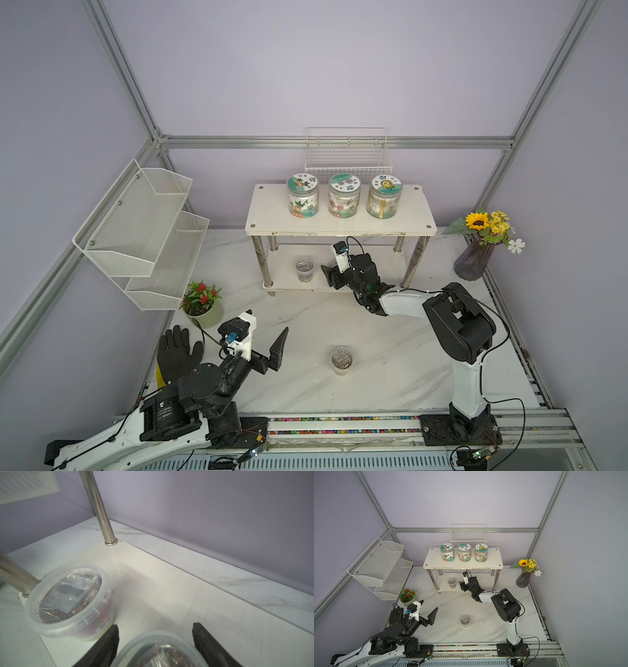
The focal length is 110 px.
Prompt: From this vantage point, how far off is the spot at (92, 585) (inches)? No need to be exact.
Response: about 4 inches

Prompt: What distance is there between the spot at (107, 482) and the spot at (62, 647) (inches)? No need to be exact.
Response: about 21 inches

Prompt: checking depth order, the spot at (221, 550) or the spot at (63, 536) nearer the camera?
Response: the spot at (221, 550)

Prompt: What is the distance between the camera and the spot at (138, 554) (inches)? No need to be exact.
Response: about 9 inches

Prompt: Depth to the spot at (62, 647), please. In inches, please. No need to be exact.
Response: about 5 inches

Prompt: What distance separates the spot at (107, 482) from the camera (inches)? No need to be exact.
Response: about 18 inches

